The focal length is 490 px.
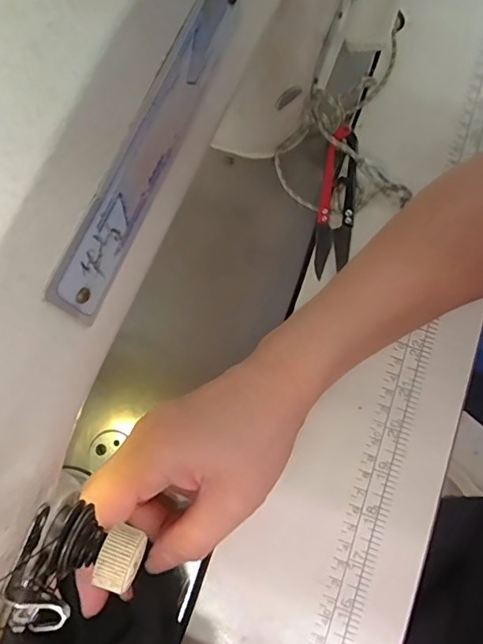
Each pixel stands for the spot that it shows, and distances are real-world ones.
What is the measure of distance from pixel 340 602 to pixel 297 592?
24mm

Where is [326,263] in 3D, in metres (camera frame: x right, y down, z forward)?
(0.055, -0.037, 0.315)

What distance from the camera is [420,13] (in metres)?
0.361

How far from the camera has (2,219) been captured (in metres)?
0.094

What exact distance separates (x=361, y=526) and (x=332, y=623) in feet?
0.174

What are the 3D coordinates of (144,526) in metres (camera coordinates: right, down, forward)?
(-0.052, 0.108, 0.259)

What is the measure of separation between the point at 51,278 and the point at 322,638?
259 millimetres

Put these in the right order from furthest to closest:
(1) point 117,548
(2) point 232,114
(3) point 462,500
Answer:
(3) point 462,500 > (2) point 232,114 > (1) point 117,548

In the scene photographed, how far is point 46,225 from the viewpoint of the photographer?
102 millimetres

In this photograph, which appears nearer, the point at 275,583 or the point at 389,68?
the point at 275,583

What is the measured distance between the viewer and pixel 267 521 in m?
0.284

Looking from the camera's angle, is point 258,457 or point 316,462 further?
point 316,462

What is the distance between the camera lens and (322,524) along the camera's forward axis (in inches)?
11.12

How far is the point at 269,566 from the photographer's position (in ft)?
0.914

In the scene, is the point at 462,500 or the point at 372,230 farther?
the point at 462,500

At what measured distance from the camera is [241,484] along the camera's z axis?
0.228 metres

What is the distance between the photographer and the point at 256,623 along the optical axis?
0.272 m

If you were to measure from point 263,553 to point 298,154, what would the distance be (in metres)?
0.269

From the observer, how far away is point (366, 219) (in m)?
0.322

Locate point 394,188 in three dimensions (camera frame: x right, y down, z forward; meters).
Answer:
(0.102, -0.089, 0.325)

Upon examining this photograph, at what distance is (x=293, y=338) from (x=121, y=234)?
5.65 inches

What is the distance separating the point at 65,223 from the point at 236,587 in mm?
243

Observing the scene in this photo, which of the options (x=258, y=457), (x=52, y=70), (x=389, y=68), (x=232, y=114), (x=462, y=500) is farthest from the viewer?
(x=462, y=500)
